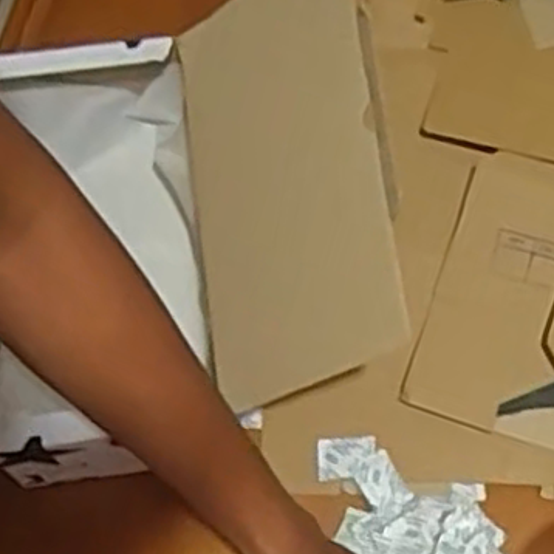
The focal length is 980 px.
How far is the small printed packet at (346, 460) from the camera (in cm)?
68.8
